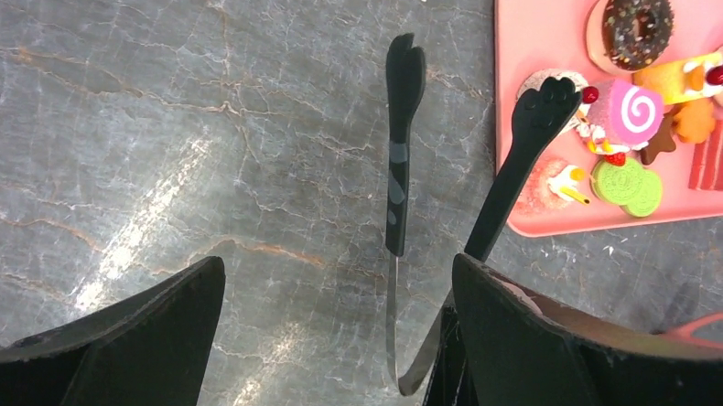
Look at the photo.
Q1. With respect to the gripper's fingertips, which is closer: the small brown pastry at (662, 144) or the pink swirl pastry at (627, 109)?
A1. The pink swirl pastry.

Q2. For a robot that picked up the small brown pastry at (662, 144), which way would it carry it to reach the pink tray at (541, 20), left or right in the frame?
A2. Left.

Q3. Toward the pink tray at (541, 20) in the image: is the pink swirl pastry at (627, 109) moved up or down?
A3. Up.

Q4. From the chocolate donut at (638, 25) to the small brown pastry at (662, 144): what is the 3D move in camera-relative left/right, up/down and forward/back?
A4. 49 mm right, 89 mm down, 36 mm forward.

